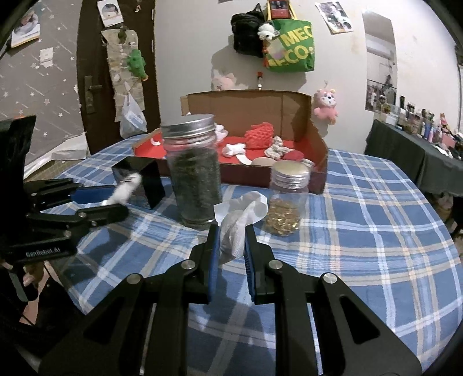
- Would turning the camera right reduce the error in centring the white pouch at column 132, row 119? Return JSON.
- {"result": "no"}
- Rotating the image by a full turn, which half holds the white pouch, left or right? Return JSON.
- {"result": "left"}
